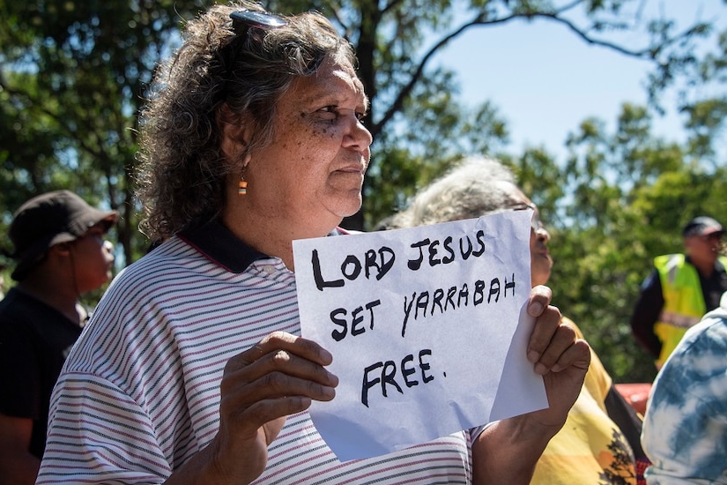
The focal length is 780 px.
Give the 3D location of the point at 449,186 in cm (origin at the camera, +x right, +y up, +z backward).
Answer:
(36, 23, -320)

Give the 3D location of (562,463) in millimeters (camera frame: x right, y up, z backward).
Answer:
(615, -681, -2394)

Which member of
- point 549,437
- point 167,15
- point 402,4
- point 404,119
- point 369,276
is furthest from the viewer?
point 404,119

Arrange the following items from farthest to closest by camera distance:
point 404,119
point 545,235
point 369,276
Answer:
point 404,119 → point 545,235 → point 369,276

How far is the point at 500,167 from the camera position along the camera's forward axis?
11.0 ft

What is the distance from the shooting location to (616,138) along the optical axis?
2936cm

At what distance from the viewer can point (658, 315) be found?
587 cm

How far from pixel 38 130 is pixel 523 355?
748cm

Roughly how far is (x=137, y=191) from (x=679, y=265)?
4877mm

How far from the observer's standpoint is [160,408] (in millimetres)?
1533

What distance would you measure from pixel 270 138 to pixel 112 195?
694cm

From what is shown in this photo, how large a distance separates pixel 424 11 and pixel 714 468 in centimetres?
856

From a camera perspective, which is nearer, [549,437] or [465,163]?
[549,437]

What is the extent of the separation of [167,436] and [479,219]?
2.52 feet

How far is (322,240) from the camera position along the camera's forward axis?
140cm

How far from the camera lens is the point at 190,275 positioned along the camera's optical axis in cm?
168

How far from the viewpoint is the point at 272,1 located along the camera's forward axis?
7654 mm

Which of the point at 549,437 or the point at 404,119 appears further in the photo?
the point at 404,119

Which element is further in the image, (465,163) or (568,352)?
(465,163)

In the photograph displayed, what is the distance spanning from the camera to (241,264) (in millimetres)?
1736

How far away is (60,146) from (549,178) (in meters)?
7.40

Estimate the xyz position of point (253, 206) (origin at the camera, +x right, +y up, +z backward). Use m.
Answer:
(-0.26, 0.09, -1.85)

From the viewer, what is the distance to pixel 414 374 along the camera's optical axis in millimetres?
1503
